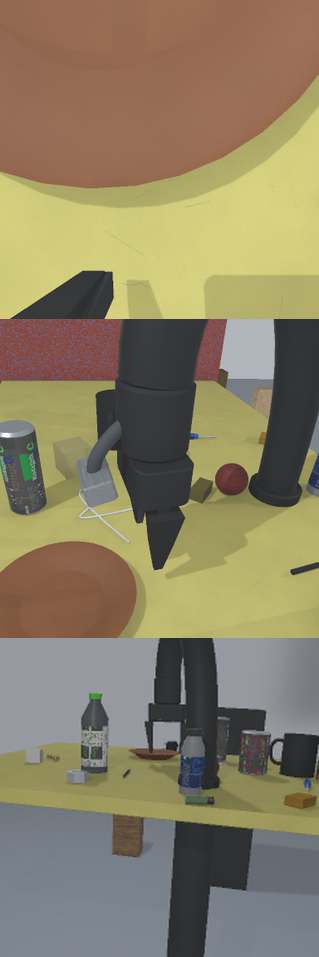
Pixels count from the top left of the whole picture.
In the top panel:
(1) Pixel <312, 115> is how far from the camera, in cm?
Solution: I'd say 12.1 centimeters.
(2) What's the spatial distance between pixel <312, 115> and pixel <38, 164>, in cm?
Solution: My estimate is 9.1 centimeters.
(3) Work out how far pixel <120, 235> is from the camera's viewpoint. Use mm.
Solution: Around 136 millimeters.
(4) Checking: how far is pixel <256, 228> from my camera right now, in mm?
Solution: Pixel <256, 228> sits about 131 millimeters away.
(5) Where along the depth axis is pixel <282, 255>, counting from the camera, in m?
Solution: Looks like 0.132 meters.
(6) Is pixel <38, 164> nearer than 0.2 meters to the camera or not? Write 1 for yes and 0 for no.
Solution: 1
